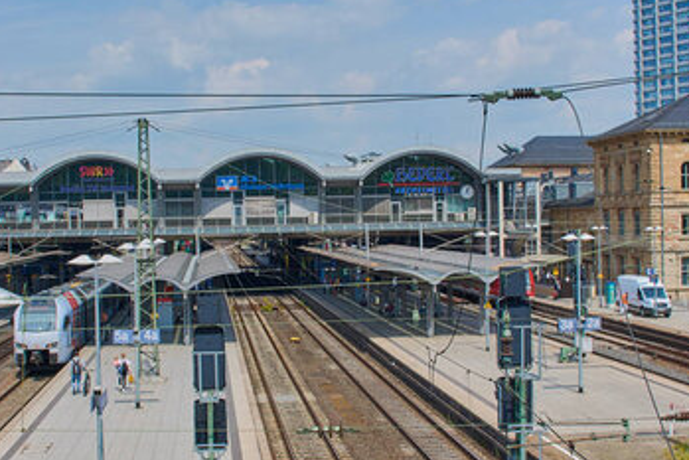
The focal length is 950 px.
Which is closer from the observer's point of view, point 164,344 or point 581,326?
point 581,326

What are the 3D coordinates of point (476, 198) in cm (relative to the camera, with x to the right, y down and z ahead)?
(990, -236, 7068)

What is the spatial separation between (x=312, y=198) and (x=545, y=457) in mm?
49884

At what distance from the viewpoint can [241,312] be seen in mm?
60080

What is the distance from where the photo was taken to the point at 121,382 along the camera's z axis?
3114 centimetres

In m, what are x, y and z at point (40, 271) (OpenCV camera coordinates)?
(-23.06, 3.17, 73.54)

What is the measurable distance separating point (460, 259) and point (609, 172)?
22006mm

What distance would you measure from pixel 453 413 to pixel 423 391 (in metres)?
3.68

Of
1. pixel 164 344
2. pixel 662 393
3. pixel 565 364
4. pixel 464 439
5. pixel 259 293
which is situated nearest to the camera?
pixel 464 439

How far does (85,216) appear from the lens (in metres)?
67.4

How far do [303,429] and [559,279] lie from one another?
139ft

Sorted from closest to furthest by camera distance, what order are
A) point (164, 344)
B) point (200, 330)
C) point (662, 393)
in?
point (200, 330), point (662, 393), point (164, 344)

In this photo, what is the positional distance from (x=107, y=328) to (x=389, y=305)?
47.4ft

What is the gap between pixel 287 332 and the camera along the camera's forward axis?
160 feet

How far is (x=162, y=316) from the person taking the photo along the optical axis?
4402 centimetres

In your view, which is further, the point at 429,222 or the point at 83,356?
the point at 429,222

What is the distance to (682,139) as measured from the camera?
178 ft

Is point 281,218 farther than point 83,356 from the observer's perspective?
Yes

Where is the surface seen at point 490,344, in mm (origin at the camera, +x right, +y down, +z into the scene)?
(6206, 4867, 40039)

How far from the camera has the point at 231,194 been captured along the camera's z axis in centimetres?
6800

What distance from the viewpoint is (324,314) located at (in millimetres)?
55921

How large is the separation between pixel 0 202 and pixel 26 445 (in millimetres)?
47169

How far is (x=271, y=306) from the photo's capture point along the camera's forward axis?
206 ft
